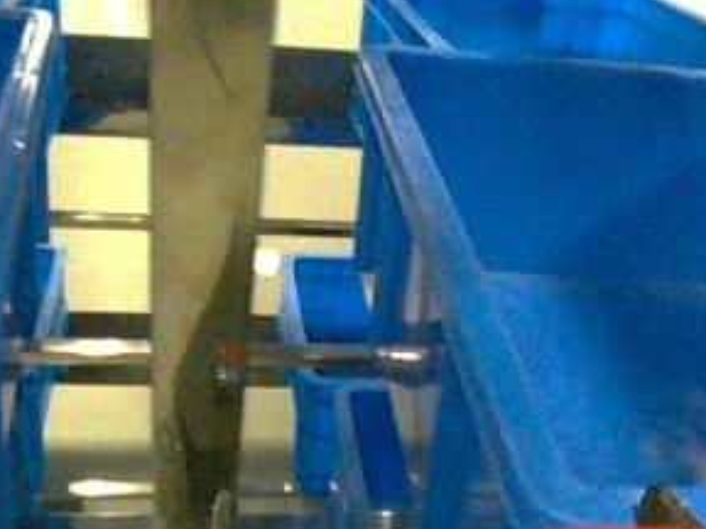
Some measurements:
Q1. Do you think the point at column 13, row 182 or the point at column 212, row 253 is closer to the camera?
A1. The point at column 212, row 253.

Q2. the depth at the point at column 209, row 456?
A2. 413mm.

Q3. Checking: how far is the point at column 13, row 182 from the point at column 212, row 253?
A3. 128mm.

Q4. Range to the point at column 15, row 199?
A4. 417mm.

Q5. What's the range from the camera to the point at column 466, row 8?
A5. 1096mm.

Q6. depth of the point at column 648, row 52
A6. 1066mm.

